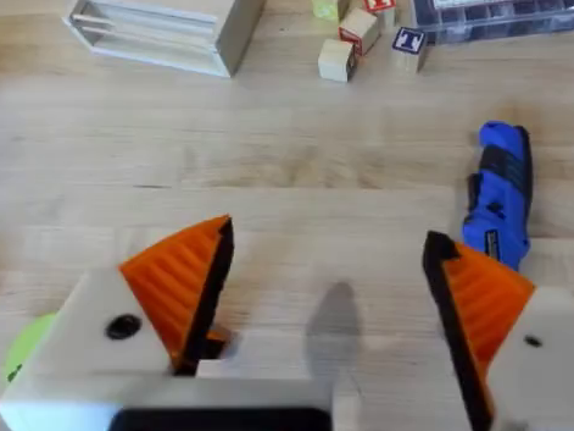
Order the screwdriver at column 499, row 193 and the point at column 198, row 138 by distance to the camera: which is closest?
The screwdriver at column 499, row 193.
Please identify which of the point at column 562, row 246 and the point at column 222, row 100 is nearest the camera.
The point at column 562, row 246.
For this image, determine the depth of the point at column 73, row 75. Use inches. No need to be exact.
Approximately 21 inches.
